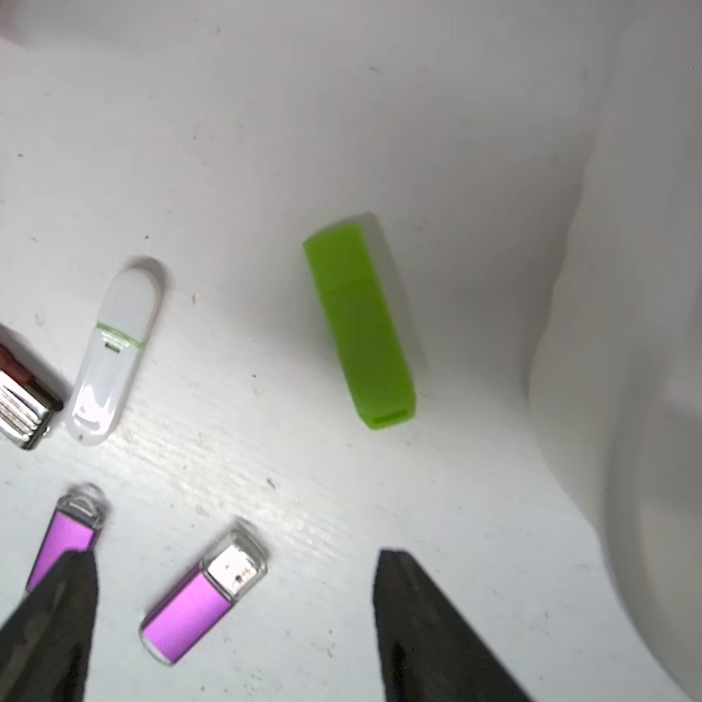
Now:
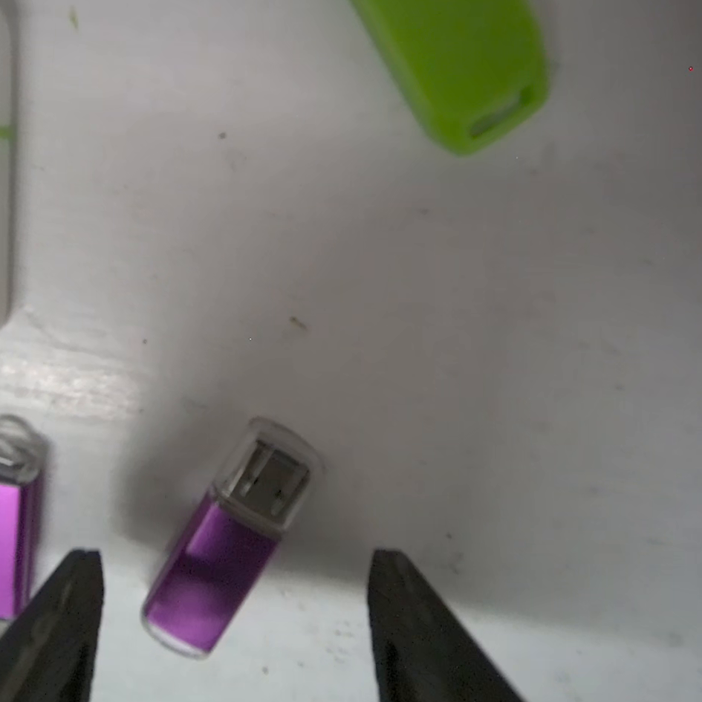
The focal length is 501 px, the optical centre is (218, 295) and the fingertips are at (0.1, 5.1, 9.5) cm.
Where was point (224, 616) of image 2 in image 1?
[188, 643]
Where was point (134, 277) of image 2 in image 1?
[188, 432]
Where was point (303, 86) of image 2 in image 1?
[301, 366]
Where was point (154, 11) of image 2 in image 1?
[234, 308]
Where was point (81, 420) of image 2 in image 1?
[135, 500]
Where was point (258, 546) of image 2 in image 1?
[219, 604]
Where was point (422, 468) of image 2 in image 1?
[322, 585]
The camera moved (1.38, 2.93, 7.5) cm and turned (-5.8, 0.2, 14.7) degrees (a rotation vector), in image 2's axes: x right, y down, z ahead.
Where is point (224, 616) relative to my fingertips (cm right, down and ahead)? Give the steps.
In image 1: (188, 643)
Lens distortion: small, but non-square pixels can throw off triangulation
Estimated depth ≈ 10.2 cm
Right of the camera ≈ 0.1 cm
Down from the camera ≈ 6.1 cm
From the fingertips = (right, down, depth) − fingertips = (0.1, 6.1, 10.2) − (0.1, 5.1, 9.5) = (0.0, 1.0, 0.7) cm
Would closing now pinch that exact spot? maybe
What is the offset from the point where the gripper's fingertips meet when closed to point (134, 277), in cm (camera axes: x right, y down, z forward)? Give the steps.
In image 1: (188, 432)
Lens distortion: small, but non-square pixels can throw off triangulation
Estimated depth ≈ 9.1 cm
Right of the camera = (x − centre x) × depth / focal length = (134 − 218) × 9.1 / 501 = -1.5 cm
Down from the camera = (y − centre y) × depth / focal length = (277 − 295) × 9.1 / 501 = -0.3 cm
From the fingertips = (right, down, depth) − fingertips = (-1.5, -0.3, 9.1) − (0.1, 5.1, 9.5) = (-1.6, -5.4, -0.4) cm
Would closing now pinch that exact spot? no
